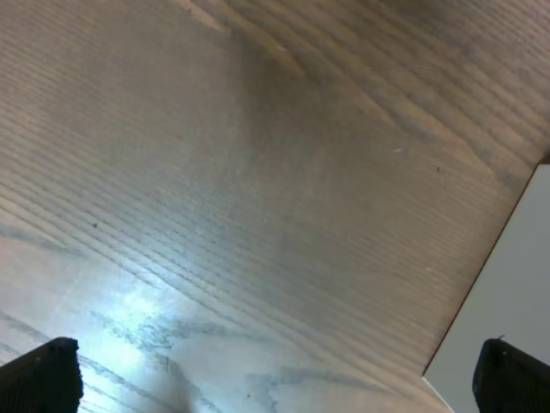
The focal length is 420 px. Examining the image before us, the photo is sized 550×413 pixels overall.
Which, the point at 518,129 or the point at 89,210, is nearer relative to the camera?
the point at 89,210

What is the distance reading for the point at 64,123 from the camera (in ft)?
0.917

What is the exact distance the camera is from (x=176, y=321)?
29.9cm

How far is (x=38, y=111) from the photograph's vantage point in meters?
0.277

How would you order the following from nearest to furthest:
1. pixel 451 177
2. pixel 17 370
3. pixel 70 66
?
pixel 17 370 < pixel 70 66 < pixel 451 177

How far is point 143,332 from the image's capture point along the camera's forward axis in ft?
0.976

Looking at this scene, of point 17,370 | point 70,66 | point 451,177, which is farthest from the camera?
point 451,177

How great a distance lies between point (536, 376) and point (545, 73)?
0.304 m

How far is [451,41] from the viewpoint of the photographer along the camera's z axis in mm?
297

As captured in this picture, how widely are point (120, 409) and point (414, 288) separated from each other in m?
0.238

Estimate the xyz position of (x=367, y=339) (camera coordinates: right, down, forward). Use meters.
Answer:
(0.070, 0.101, 0.313)

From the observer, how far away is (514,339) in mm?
252

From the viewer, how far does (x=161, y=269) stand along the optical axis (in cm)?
29.4

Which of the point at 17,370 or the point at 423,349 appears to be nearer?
the point at 17,370

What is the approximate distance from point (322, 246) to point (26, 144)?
0.218 metres

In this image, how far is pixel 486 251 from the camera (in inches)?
12.40

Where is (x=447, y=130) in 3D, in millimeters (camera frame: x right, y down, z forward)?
(126, -55, 303)

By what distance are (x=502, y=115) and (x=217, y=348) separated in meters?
0.272

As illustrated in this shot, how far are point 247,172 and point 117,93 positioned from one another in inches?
4.05

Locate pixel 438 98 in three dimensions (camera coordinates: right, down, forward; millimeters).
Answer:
(118, -78, 300)

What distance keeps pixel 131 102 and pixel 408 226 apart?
0.708ft

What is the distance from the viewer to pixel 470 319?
0.301 m

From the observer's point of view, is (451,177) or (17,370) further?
(451,177)
